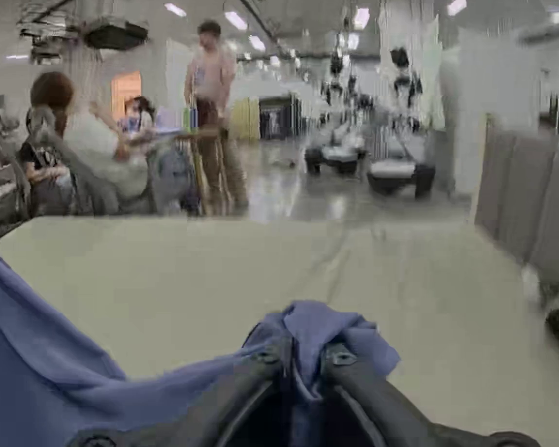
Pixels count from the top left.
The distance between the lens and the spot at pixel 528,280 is 46.2 centimeters.
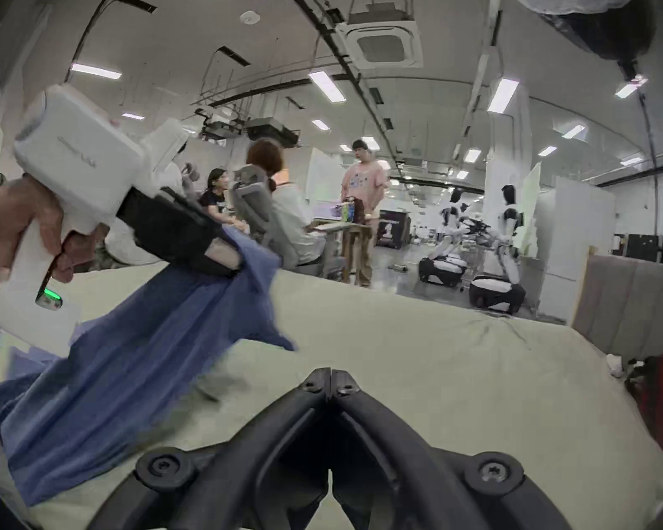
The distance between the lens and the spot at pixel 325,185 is 699.2 centimeters.
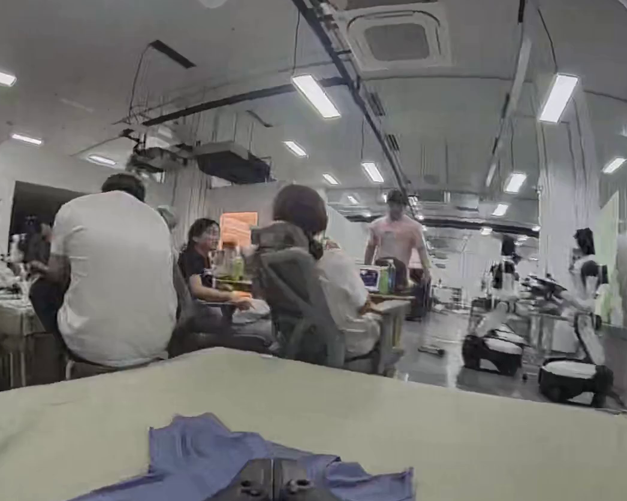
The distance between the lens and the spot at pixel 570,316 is 264.0 centimeters.
